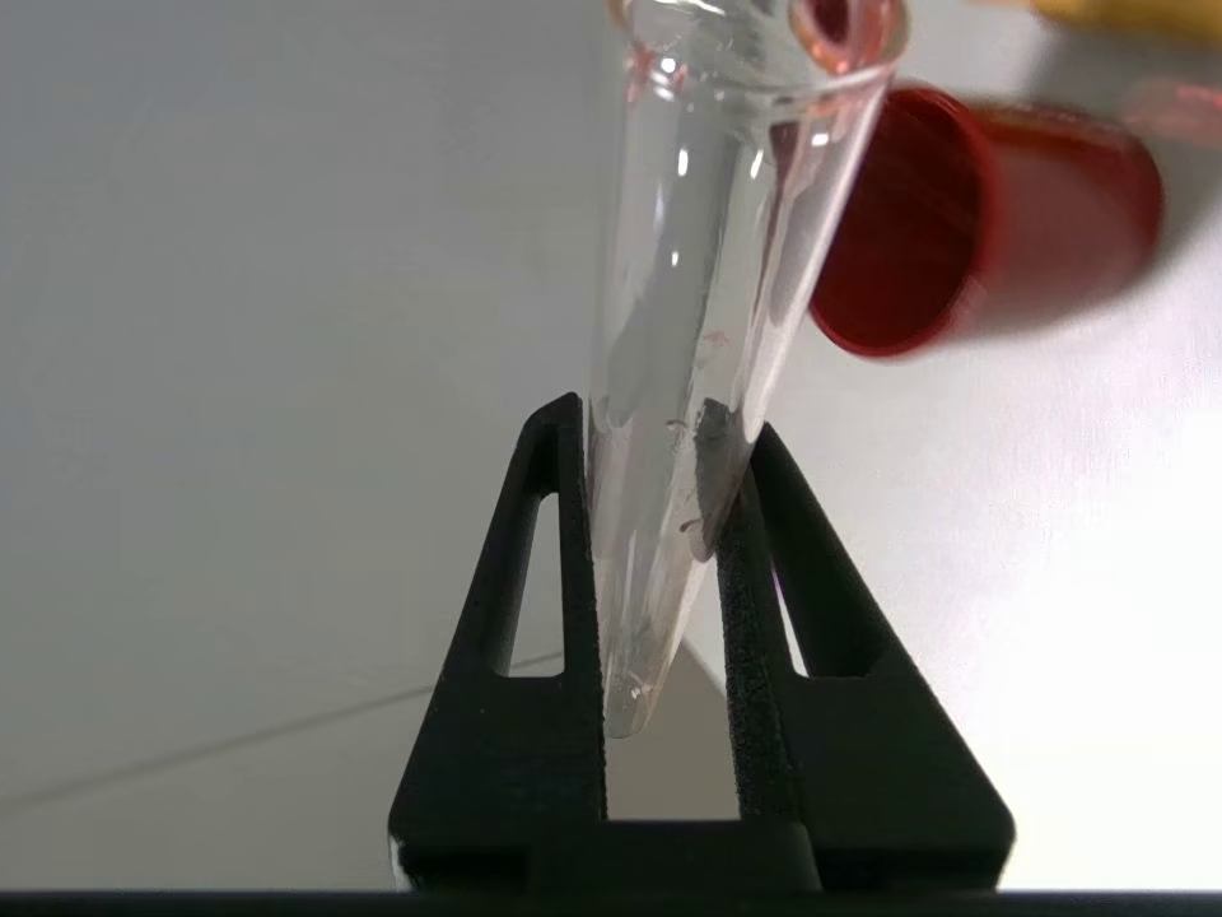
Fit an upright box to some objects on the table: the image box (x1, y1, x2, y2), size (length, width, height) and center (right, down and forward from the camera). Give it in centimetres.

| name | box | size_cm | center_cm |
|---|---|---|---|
| red cup | [812, 88, 1163, 357] | [7.4, 7.3, 8.9] | [12.1, -7.7, 27.3] |

